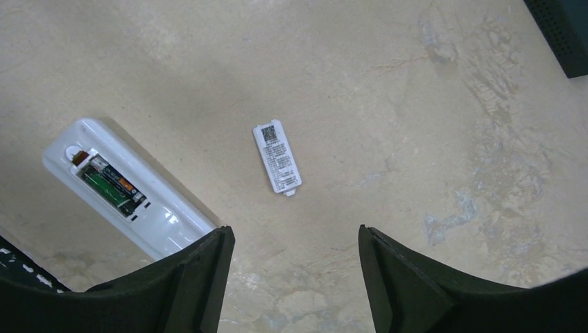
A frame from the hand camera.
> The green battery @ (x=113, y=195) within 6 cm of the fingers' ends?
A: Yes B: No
B
